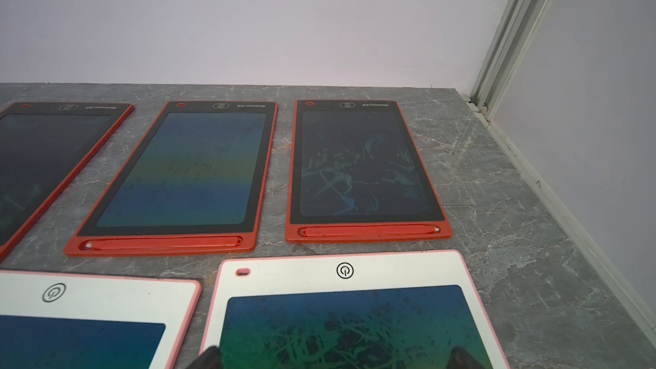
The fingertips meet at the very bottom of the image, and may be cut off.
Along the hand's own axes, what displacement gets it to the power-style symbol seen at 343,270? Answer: 0.8 cm to the right, 3.3 cm down and 9.6 cm forward
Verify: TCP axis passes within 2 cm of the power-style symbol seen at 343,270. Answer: No
